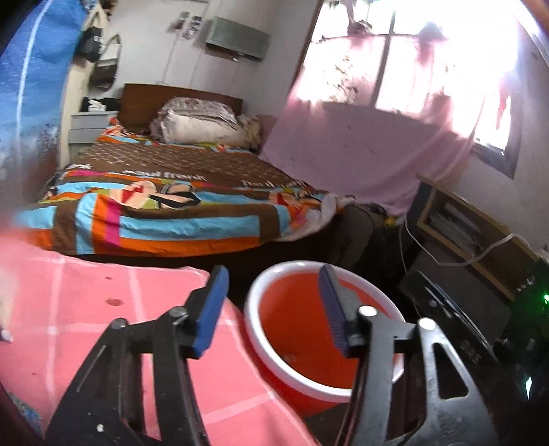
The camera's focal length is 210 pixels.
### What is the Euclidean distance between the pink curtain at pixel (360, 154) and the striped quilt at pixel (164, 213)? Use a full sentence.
The estimated distance from the striped quilt at pixel (164, 213) to the pink curtain at pixel (360, 154) is 1.060 meters.

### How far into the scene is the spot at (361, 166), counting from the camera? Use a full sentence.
The camera sees the spot at (361, 166) at a depth of 1.101 meters.

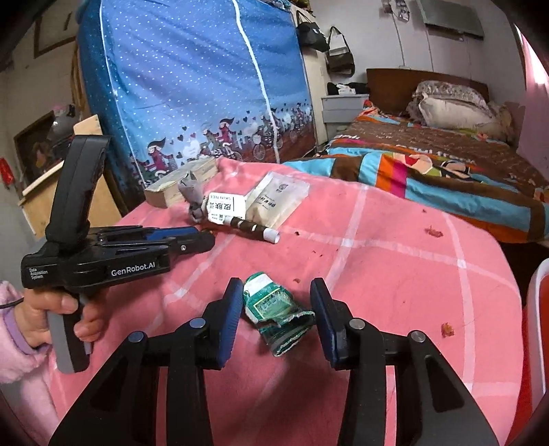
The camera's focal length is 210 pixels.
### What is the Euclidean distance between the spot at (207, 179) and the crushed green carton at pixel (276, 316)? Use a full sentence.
The estimated distance from the crushed green carton at pixel (276, 316) to the spot at (207, 179) is 0.311 meters.

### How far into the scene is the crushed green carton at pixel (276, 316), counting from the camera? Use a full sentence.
The camera sees the crushed green carton at pixel (276, 316) at a depth of 0.108 meters.

